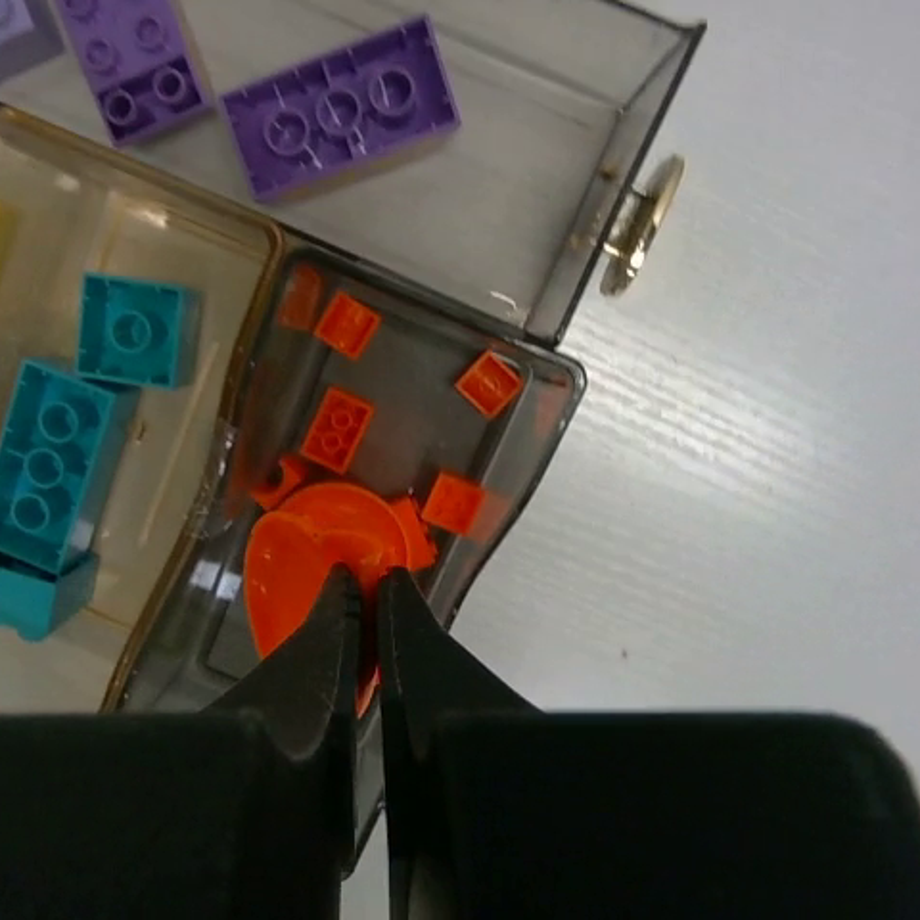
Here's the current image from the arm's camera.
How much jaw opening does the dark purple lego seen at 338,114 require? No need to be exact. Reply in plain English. Side to side, the width of the dark purple lego seen at 338,114 is about 3cm.
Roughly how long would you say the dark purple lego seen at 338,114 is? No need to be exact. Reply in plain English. The physical length of the dark purple lego seen at 338,114 comes to roughly 6cm.
